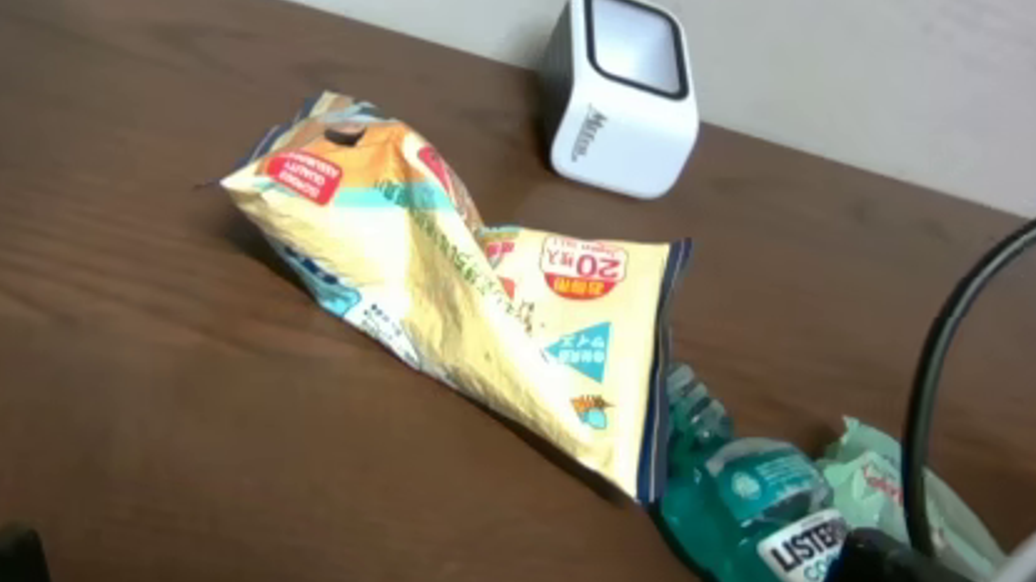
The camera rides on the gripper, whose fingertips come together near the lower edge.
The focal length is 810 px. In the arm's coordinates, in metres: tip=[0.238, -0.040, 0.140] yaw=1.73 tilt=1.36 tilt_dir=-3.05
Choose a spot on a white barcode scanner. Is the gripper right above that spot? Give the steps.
White barcode scanner: at (617, 93)
Going straight down, the gripper lands: below the picture
Error right in the picture ≈ 0.146 m
Error up in the picture ≈ 0.398 m
Picture right, in the arm's axes = (cos(yaw), sin(yaw)) = (cos(1.73), sin(1.73)) = (-0.159, 0.987)
Picture up, in the arm's axes = (-sin(yaw), cos(yaw)) = (-0.987, -0.159)
Move = error right · picture right + error up · picture up = 0.146 · (-0.159, 0.987) + 0.398 · (-0.987, -0.159) = (-0.416, 0.081) m
Goal = tip + move = (0.238, -0.040) + (-0.416, 0.081) = (-0.178, 0.041) m
Distance to move = √((-0.416)² + 0.081²) = 0.424 m
Lined up (within 0.02 m)? 0.424 ≥ 0.02, so no
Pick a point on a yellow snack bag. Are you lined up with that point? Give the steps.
Yellow snack bag: at (475, 286)
Going straight down, the gripper lands: below the picture
Error right in the picture ≈ 0.053 m
Error up in the picture ≈ 0.194 m
Picture right, in the arm's axes = (cos(yaw), sin(yaw)) = (cos(1.73), sin(1.73)) = (-0.159, 0.987)
Picture up, in the arm's axes = (-sin(yaw), cos(yaw)) = (-0.987, -0.159)
Move = error right · picture right + error up · picture up = 0.053 · (-0.159, 0.987) + 0.194 · (-0.987, -0.159) = (-0.200, 0.021) m
Goal = tip + move = (0.238, -0.040) + (-0.200, 0.021) = (0.038, -0.019) m
Distance to move = √((-0.200)² + 0.021²) = 0.201 m
Lined up (within 0.02 m)? 0.201 ≥ 0.02, so no
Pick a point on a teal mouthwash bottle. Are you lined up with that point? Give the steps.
Teal mouthwash bottle: at (762, 550)
Going straight down, the gripper lands: below the picture
Error right in the picture ≈ 0.172 m
Error up in the picture ≈ 0.118 m
Picture right, in the arm's axes = (cos(yaw), sin(yaw)) = (cos(1.73), sin(1.73)) = (-0.159, 0.987)
Picture up, in the arm's axes = (-sin(yaw), cos(yaw)) = (-0.987, -0.159)
Move = error right · picture right + error up · picture up = 0.172 · (-0.159, 0.987) + 0.118 · (-0.987, -0.159) = (-0.144, 0.151) m
Goal = tip + move = (0.238, -0.040) + (-0.144, 0.151) = (0.094, 0.111) m
Distance to move = √((-0.144)² + 0.151²) = 0.209 m
Lined up (within 0.02 m)? 0.209 ≥ 0.02, so no
